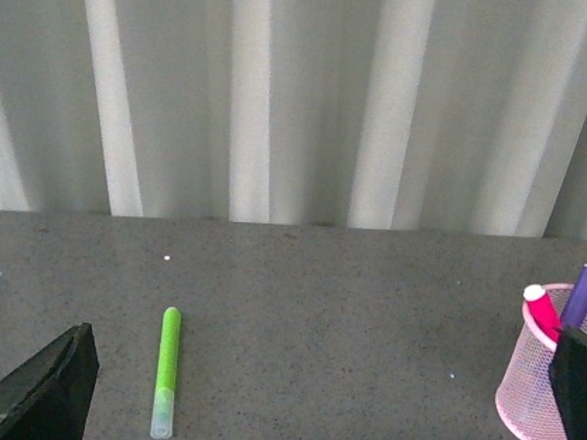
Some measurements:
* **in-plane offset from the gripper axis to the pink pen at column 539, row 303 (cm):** right 18.8 and down 17.8
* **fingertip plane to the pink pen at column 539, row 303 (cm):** 24.6
